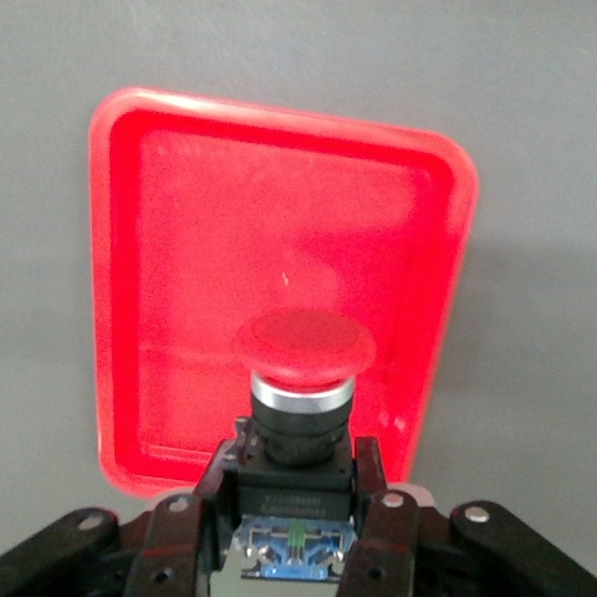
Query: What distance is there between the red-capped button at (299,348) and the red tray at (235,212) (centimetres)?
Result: 25.4 centimetres
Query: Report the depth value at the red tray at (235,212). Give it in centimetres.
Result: 36.5 centimetres
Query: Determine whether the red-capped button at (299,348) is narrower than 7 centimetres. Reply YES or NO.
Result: YES
